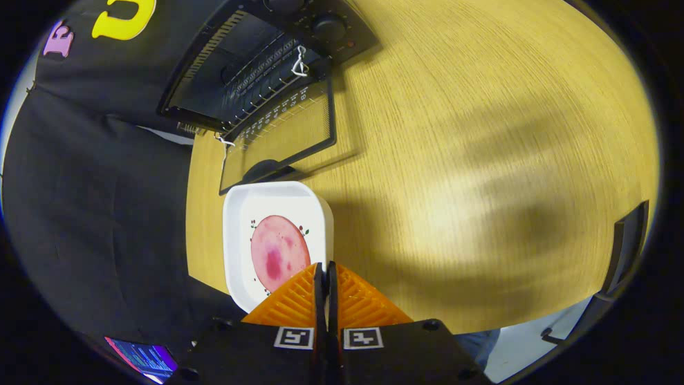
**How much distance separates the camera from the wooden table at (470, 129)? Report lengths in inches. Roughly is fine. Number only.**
7

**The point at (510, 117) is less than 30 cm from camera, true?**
yes

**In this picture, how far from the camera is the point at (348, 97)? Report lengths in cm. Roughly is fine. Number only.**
26

